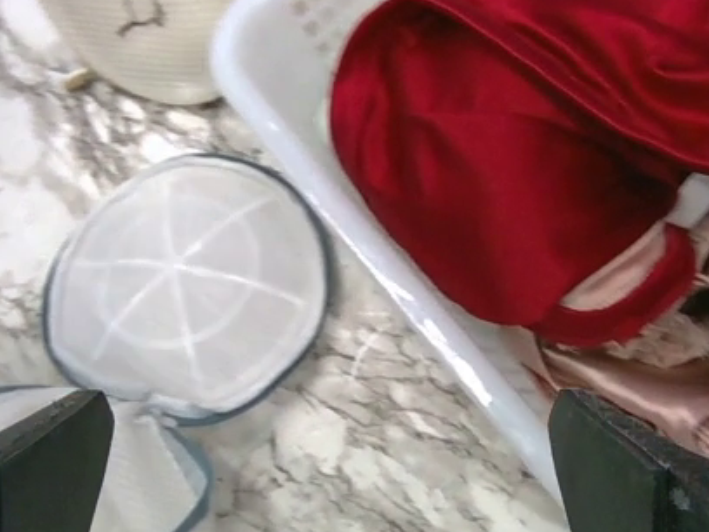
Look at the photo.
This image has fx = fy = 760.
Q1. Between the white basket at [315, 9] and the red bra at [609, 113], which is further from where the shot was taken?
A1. the white basket

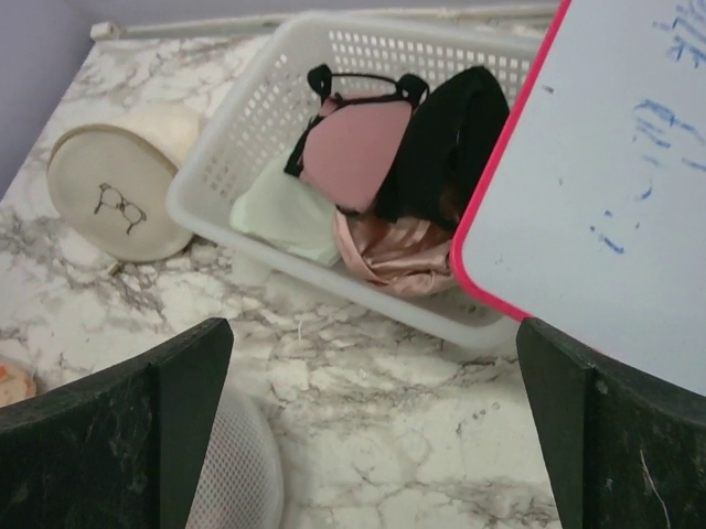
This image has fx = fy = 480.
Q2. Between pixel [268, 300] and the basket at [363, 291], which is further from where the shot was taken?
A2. pixel [268, 300]

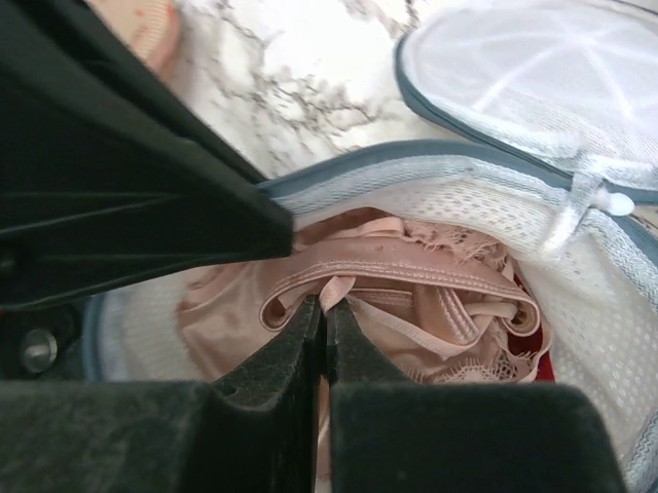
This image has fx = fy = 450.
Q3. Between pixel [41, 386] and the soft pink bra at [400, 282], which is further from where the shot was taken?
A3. the soft pink bra at [400, 282]

